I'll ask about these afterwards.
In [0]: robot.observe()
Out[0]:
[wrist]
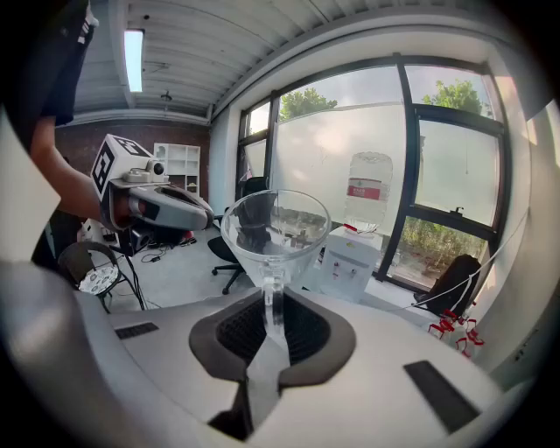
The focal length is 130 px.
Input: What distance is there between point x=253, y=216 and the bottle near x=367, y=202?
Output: 70.0 cm
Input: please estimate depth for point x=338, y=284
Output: 77.0 cm
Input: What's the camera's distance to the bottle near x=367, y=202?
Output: 62.1 cm
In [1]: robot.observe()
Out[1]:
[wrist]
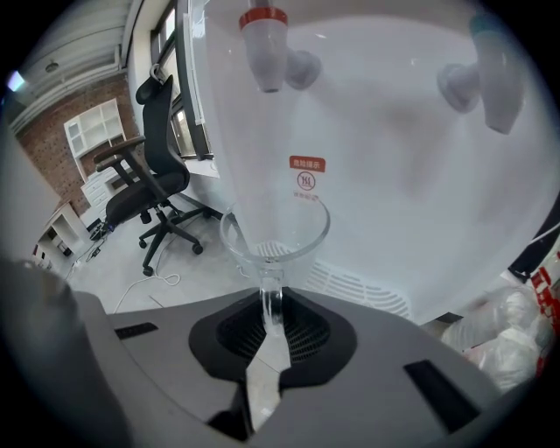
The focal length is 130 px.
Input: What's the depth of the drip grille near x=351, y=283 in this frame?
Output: 14.8 cm
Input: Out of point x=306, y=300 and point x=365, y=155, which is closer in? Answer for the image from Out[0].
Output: point x=306, y=300
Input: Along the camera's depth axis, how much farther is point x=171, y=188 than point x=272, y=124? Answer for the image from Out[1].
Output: 51.6 cm
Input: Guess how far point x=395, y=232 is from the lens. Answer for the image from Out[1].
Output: 9.0 cm
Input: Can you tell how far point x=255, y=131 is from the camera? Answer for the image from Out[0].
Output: 210.7 cm
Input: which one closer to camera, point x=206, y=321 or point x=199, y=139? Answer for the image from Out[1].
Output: point x=206, y=321
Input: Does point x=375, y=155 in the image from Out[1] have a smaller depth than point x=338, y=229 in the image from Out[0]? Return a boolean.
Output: true
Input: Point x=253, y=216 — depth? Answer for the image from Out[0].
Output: 12.8 cm
